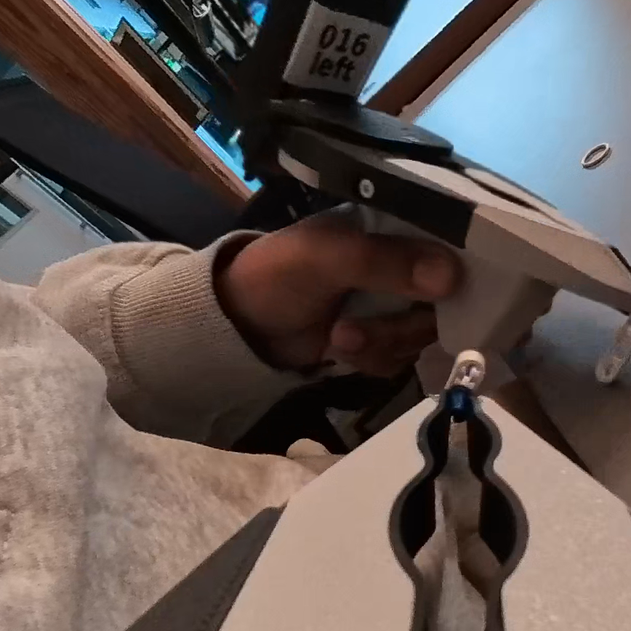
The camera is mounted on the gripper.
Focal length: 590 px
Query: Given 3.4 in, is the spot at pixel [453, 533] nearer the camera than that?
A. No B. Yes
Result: A
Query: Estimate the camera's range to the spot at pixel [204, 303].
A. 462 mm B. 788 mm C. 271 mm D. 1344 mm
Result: C
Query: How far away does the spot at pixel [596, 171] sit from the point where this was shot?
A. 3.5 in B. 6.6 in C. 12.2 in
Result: C
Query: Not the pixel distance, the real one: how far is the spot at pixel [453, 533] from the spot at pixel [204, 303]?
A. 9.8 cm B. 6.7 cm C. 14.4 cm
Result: C
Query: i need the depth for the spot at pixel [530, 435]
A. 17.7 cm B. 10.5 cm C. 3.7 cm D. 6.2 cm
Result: B
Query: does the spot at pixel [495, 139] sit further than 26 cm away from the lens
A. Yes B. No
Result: A
